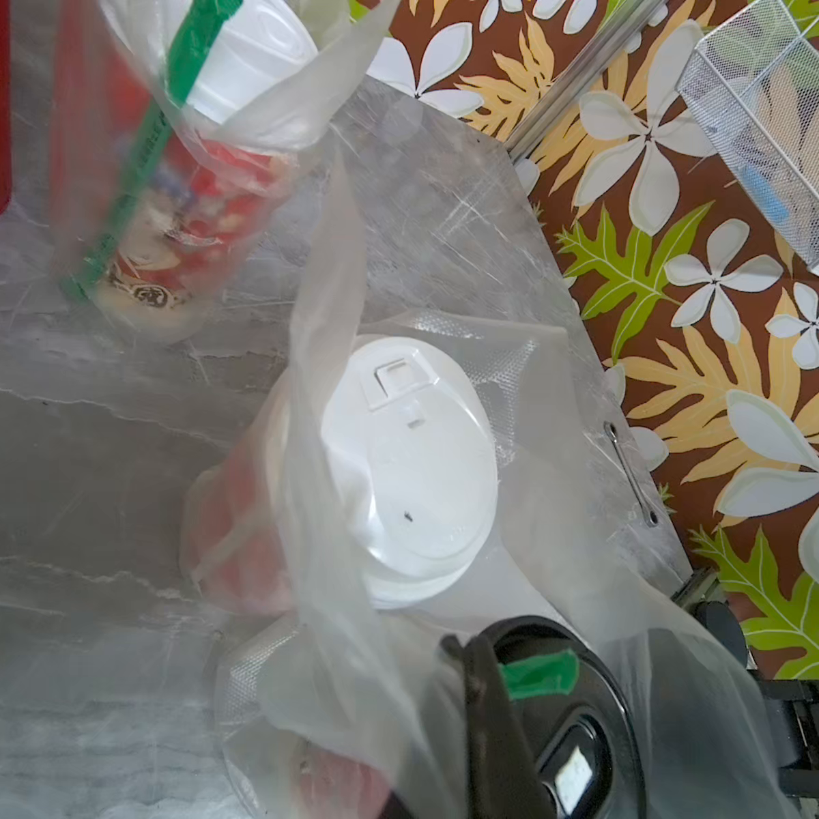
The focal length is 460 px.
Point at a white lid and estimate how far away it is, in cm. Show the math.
Location: (407, 430)
Endpoints: (378, 338), (450, 583)
Size in pixels = sqrt((450 - 378)**2 + (583 - 338)**2) = 255 px
Physical size ~ 8.0 cm
Depth = focal length * physical size / size in pixels = 460 * 8.0 / 255 = 14.4 cm
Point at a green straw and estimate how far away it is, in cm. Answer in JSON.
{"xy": [198, 32], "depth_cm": 15.0}
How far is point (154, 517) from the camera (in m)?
0.26
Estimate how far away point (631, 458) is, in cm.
64.8
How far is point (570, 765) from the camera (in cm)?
15.0
